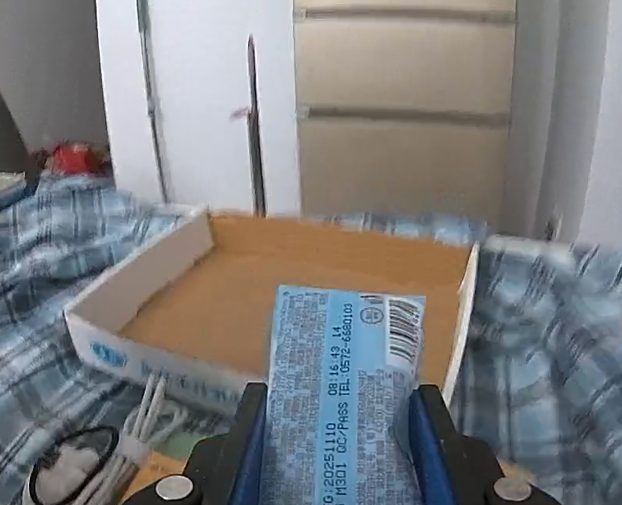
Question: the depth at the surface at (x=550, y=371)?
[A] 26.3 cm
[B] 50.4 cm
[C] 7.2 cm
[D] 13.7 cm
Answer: A

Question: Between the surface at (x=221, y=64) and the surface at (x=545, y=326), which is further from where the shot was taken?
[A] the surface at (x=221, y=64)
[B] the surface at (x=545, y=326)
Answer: A

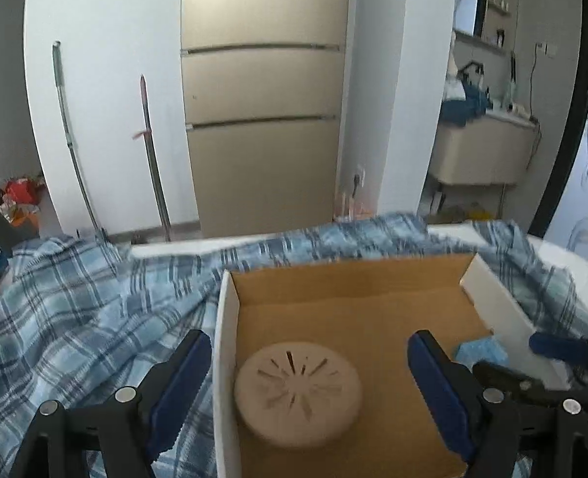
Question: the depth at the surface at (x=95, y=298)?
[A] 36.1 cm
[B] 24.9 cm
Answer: B

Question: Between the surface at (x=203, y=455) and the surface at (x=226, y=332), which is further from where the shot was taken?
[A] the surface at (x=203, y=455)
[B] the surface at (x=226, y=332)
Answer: B

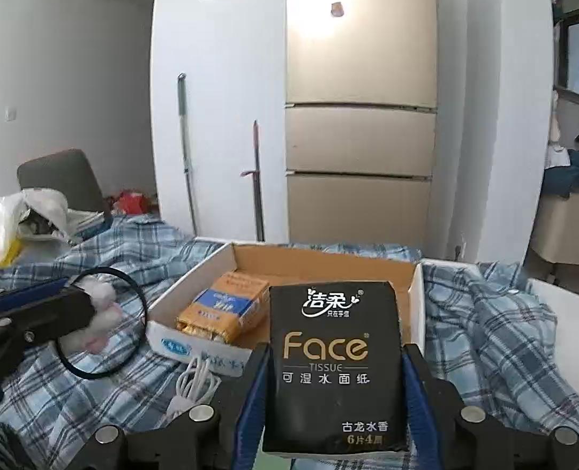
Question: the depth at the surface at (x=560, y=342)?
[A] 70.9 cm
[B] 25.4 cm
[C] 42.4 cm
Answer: B

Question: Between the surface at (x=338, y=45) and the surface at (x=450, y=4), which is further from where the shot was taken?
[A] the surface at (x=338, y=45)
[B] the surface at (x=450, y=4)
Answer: B

